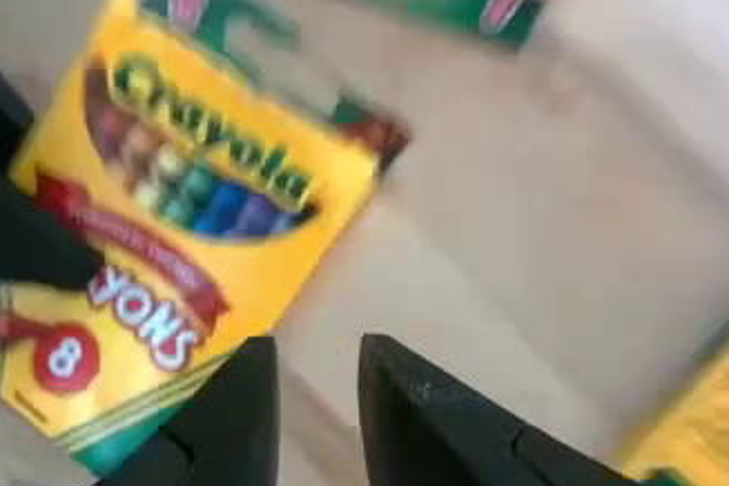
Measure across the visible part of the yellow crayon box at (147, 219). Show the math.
Physical span ≈ 12.3 cm
Edge pixels: (10, 405), (290, 27)
Span in the image = √((290 − 10)² + (405 − 27)²) = 470 px
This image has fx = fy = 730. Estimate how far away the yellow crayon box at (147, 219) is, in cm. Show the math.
Distance = focal length × physical span ÷ span in the image = 730 × 12.3 ÷ 470 = 19.1 cm
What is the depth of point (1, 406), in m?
0.20
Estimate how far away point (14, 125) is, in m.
0.18
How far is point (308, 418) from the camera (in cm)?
17.5
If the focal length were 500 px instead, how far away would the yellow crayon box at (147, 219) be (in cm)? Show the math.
Distance = focal length × physical span ÷ span in the image = 500 × 12.3 ÷ 470 = 13.1 cm
